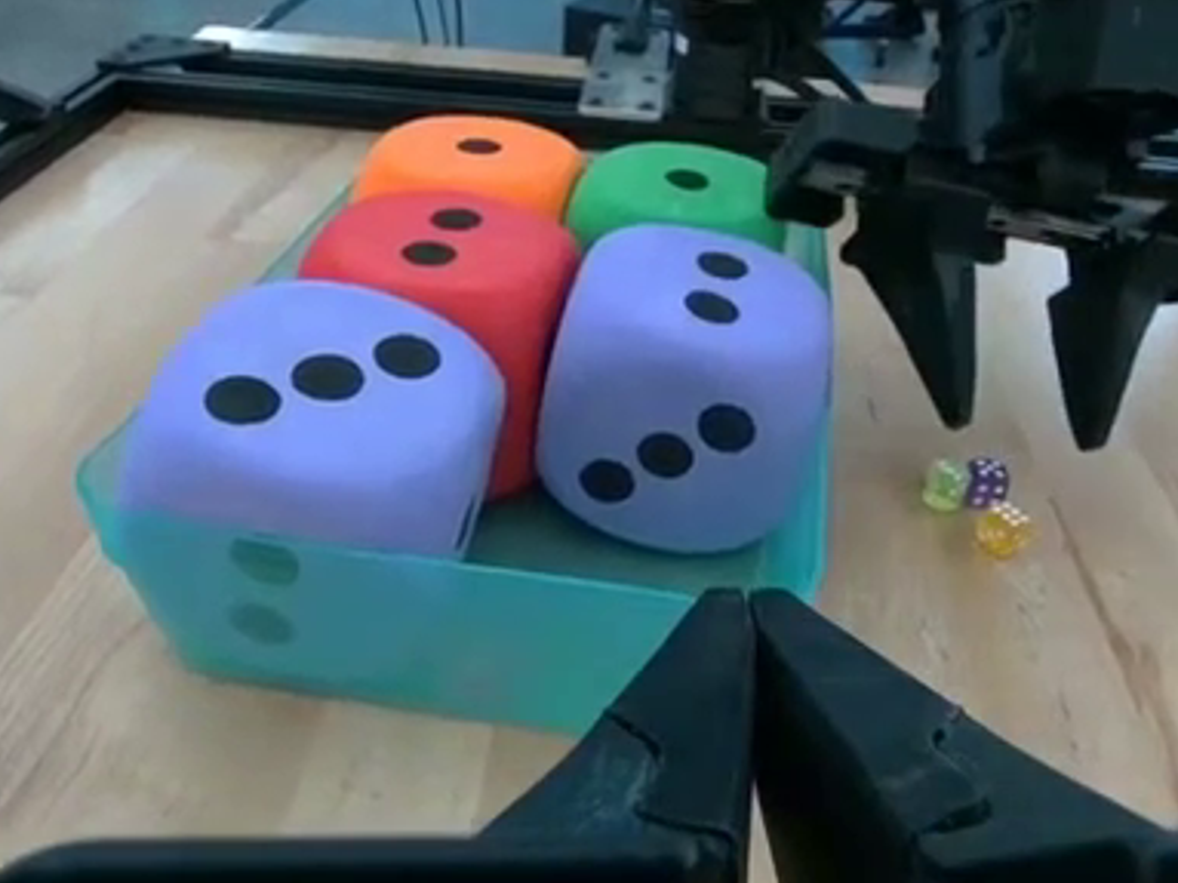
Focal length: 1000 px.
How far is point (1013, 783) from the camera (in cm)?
6.4
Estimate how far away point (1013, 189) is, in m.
0.34
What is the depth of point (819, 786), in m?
0.07
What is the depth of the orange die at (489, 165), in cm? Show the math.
True size ≈ 7.8 cm
Opposite edges: (371, 153), (576, 175)
Apparent size = √((576 − 371)² + (175 − 153)²) = 206 px
Distance = focal length × true size ÷ apparent size = 1000 × 7.8 ÷ 206 = 37.9 cm
